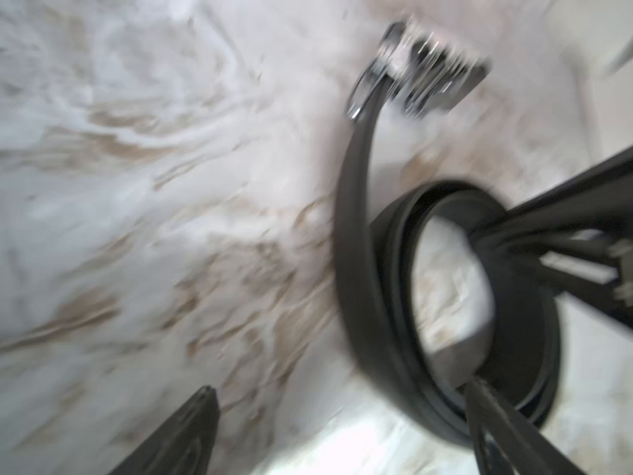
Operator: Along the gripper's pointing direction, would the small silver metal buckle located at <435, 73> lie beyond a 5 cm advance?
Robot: yes
